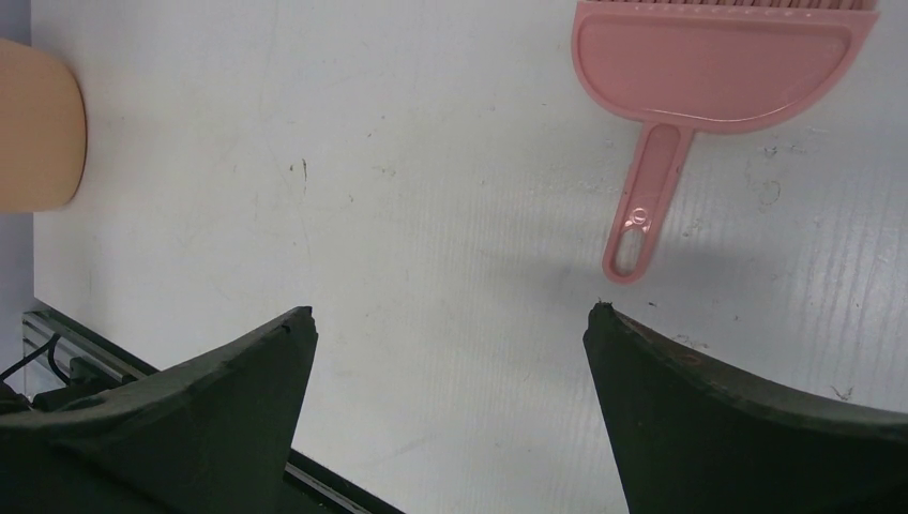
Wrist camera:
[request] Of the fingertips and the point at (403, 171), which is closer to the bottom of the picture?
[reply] The fingertips are nearer the bottom of the picture than the point at (403, 171).
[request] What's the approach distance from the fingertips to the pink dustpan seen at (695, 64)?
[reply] That'd be 12.3 cm.
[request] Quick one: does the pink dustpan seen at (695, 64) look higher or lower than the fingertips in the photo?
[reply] The pink dustpan seen at (695, 64) is higher in the photo.
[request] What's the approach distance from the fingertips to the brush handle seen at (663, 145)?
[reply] That'd be 10.3 cm.
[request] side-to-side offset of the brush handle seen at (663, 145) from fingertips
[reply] Probably 10.2 cm right.
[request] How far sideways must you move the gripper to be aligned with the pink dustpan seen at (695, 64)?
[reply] Around 11.2 cm right.
